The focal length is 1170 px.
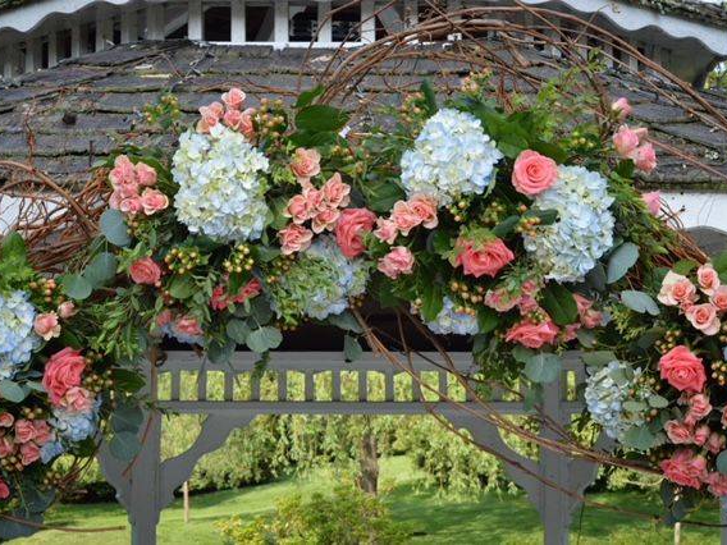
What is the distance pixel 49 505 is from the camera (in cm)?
319

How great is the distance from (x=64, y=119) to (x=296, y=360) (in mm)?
2132

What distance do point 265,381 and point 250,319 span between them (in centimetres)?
1441

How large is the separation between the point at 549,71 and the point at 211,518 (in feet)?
67.4

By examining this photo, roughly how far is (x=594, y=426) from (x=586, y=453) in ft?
0.94

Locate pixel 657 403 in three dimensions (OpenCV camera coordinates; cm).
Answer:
(72, 32, 287)

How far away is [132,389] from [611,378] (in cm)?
122

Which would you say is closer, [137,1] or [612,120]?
[612,120]

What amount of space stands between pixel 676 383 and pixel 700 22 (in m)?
4.25

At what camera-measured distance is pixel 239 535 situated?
13762mm

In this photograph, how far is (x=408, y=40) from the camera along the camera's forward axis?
9.89 ft

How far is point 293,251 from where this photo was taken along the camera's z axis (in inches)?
110

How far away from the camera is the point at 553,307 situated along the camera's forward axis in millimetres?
2768

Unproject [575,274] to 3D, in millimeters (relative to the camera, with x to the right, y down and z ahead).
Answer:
(487, 4, 2690)

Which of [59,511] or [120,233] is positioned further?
[59,511]

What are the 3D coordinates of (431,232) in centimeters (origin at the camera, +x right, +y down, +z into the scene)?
(16, -9, 274)

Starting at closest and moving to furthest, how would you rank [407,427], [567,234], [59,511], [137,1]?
[567,234], [137,1], [407,427], [59,511]

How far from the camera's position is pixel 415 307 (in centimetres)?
283

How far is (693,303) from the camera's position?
2830 mm

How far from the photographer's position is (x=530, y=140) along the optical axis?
2714 millimetres

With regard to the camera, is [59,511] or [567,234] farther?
[59,511]

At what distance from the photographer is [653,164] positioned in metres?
2.91

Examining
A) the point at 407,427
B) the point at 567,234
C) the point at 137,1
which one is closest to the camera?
the point at 567,234
